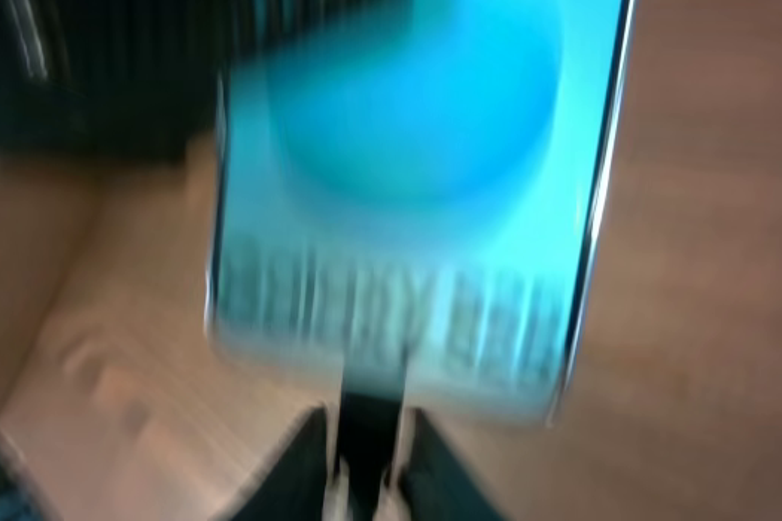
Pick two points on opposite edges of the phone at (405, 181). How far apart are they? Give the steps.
True span ≈ 6.7 cm
Edge pixels: (221, 160), (603, 204)
Span in pixels = sqrt((603 - 221)^2 + (204 - 160)^2) = 385 px
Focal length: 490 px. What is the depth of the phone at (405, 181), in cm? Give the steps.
Distance = focal length * true span / span in pixels = 490 * 6.7 / 385 = 8.5 cm
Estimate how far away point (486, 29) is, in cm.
7.9
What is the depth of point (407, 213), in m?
0.083
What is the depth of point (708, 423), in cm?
29.3
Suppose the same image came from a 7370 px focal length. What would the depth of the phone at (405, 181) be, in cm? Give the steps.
Distance = focal length * true span / span in pixels = 7370 * 6.7 / 385 = 128.3 cm
